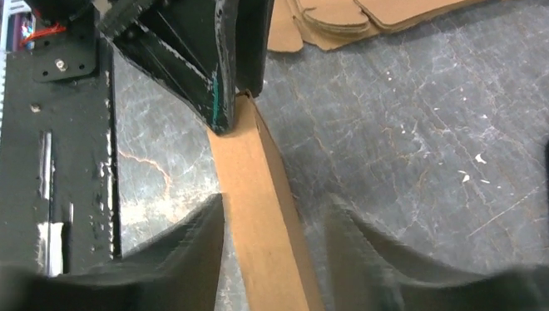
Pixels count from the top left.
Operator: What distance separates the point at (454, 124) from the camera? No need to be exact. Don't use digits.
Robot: thirty-six centimetres
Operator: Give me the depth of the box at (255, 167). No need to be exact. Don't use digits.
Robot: twenty-one centimetres
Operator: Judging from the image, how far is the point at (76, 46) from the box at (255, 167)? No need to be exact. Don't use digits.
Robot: thirty-one centimetres
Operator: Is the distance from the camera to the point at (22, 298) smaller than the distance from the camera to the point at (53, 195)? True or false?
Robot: true
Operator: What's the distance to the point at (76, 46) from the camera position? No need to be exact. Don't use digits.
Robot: forty centimetres
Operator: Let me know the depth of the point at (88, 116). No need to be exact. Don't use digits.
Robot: thirty-eight centimetres
